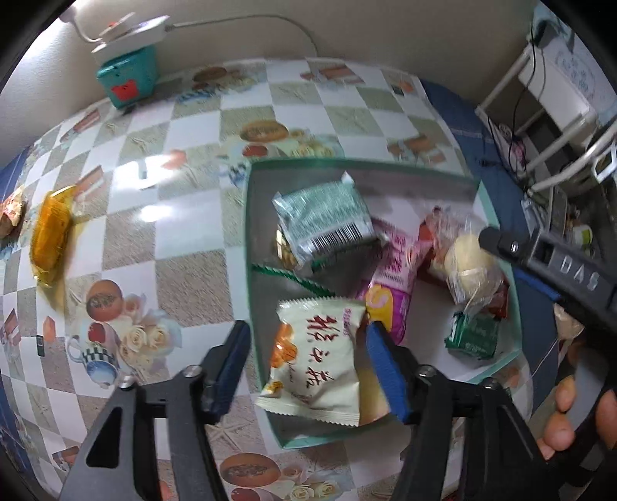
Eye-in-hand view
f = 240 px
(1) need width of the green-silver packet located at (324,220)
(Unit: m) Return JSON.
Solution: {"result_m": 0.064}
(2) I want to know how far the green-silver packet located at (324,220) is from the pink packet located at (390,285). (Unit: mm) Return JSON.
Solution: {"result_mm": 66}
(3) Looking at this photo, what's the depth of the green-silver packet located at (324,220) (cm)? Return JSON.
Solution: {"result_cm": 15.6}
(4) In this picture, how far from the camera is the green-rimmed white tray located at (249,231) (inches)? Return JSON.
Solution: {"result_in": 6.9}
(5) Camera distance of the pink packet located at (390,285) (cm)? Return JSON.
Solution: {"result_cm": 16.3}
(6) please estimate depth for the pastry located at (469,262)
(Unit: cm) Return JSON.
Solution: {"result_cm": 15.3}
